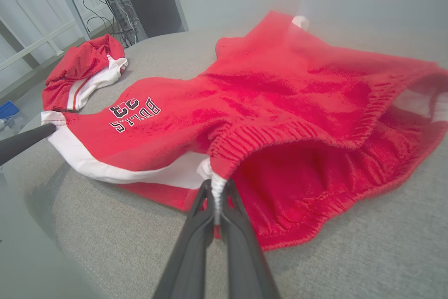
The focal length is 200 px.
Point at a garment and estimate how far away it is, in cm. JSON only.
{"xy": [90, 67], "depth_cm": 36.0}
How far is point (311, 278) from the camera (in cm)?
12.3
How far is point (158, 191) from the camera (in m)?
0.187
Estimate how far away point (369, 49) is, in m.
0.229
